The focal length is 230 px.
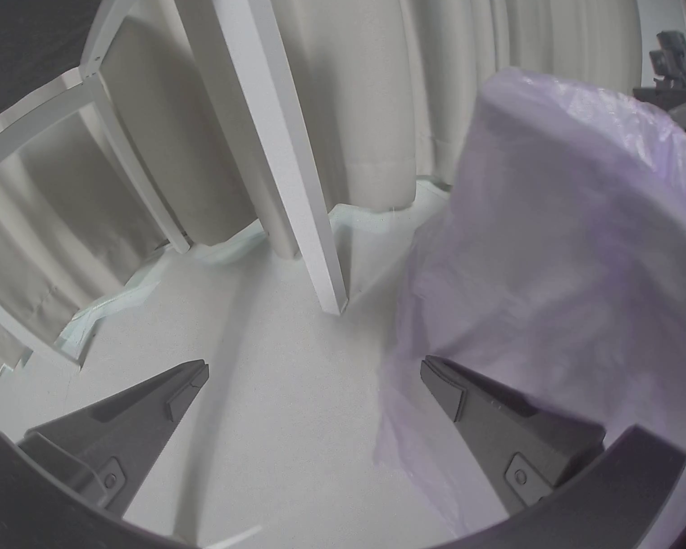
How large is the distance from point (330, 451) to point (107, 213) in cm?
51.9

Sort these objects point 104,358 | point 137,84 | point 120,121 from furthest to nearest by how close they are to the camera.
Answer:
point 104,358 → point 120,121 → point 137,84

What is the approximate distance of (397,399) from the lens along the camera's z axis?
0.222m

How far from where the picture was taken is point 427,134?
382mm

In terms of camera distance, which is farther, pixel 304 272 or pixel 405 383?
pixel 304 272

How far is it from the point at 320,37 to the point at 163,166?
306 mm

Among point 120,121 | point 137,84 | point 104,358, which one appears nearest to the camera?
point 137,84

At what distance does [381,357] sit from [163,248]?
0.517 metres

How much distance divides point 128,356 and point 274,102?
1.389ft

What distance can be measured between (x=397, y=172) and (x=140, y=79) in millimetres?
404

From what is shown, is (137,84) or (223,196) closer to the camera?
(137,84)

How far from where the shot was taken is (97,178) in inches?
10.12

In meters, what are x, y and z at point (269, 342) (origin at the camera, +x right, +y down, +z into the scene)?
(-0.090, 0.087, 0.280)

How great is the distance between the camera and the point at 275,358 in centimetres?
26.6

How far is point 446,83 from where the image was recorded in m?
0.282

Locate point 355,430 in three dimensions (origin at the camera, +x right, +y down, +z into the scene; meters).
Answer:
(0.016, 0.151, 0.207)

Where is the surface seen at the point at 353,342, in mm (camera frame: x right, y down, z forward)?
(13, 78, 269)

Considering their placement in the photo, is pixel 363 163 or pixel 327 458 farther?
pixel 363 163

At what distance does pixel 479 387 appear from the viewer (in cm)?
6.4

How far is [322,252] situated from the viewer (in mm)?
207

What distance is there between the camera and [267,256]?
39.0cm

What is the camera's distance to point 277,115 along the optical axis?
0.396ft

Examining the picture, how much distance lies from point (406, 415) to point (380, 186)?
0.318m
